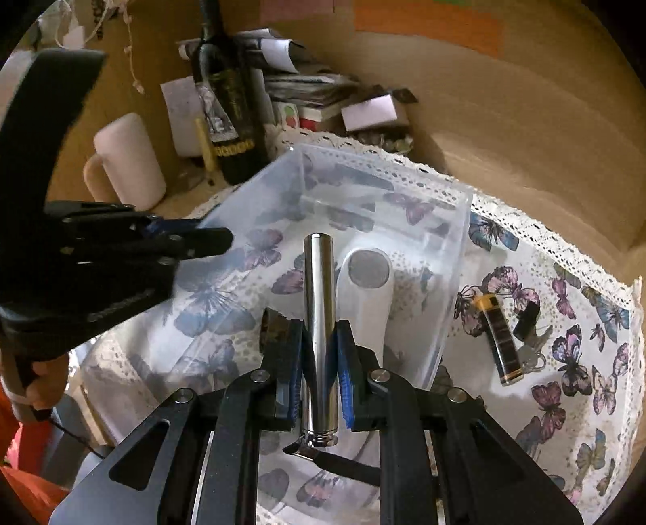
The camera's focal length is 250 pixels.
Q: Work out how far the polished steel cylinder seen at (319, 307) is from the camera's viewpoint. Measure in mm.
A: Around 113 mm
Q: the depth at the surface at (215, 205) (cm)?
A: Around 29.1 cm
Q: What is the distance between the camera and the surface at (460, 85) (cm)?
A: Around 21.7 cm
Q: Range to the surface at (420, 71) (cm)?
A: Around 23.5 cm
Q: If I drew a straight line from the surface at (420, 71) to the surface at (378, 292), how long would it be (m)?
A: Around 0.307 m
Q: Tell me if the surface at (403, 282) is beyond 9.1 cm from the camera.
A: Yes
